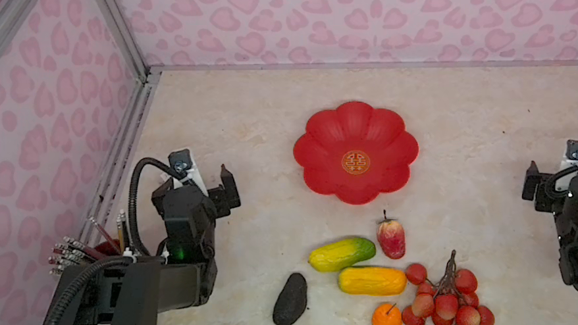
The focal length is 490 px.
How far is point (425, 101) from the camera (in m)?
1.16
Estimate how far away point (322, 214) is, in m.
0.98
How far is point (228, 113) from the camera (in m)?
1.15
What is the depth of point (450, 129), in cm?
110.5
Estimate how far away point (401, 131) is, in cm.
105.6
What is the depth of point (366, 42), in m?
1.22
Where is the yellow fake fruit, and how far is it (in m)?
(354, 281), 0.852 m
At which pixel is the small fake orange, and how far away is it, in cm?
(387, 320), 81.0 cm
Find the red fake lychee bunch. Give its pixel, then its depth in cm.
(445, 316), 79.7 cm
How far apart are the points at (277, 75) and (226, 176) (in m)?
0.42
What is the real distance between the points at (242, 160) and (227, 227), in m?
0.16
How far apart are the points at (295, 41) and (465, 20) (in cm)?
41.1
